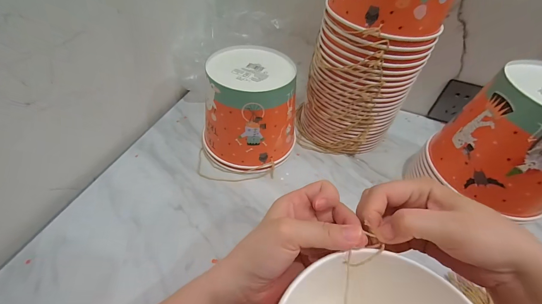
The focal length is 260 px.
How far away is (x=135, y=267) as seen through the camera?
316 mm

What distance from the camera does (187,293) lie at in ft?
0.699

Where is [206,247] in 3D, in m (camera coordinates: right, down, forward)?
(-0.085, 0.127, 0.341)

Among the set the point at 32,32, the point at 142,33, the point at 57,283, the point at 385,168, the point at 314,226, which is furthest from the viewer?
the point at 385,168

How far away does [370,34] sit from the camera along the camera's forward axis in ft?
1.042

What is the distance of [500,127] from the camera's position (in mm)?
284

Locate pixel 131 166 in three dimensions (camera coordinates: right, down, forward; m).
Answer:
(-0.224, 0.024, 0.412)

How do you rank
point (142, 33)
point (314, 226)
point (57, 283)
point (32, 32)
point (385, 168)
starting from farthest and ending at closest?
point (385, 168) → point (142, 33) → point (57, 283) → point (32, 32) → point (314, 226)

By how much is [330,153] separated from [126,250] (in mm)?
346

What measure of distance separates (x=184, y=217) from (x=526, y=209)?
1.422 feet

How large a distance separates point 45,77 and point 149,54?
16.2cm

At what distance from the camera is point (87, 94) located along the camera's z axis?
34.8 centimetres

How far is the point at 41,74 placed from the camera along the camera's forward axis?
0.951 ft

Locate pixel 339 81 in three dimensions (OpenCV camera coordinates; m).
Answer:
(0.101, -0.104, 0.379)

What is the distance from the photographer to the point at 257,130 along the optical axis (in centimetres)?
36.9

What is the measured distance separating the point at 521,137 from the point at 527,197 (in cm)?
7.9

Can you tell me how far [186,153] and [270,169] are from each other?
145 mm

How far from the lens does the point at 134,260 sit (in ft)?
1.053

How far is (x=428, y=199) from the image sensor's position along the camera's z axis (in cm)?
22.2

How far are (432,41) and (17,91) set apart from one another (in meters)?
0.499

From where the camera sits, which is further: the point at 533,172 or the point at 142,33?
the point at 142,33

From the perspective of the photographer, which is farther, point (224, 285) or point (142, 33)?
point (142, 33)

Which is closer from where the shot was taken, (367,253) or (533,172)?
(367,253)
